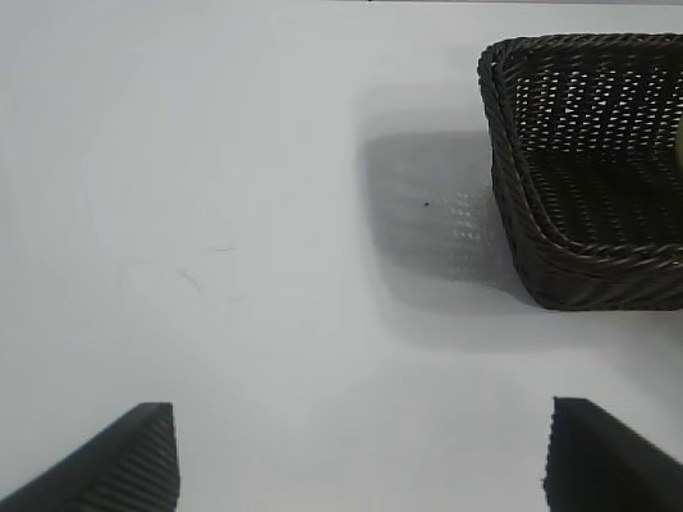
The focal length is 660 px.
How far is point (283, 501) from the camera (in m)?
0.35
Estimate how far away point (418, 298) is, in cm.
43.8
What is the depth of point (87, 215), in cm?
46.8
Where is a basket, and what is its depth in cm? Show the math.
Location: (609, 231)
Endpoints: (623, 34), (626, 308)
Size in pixels = √((626 - 623)² + (308 - 34)²) = 274 px
True size ≈ 18.5 cm
Distance from the camera = focal length · true size / size in pixels = 660 · 18.5 / 274 = 44.6 cm
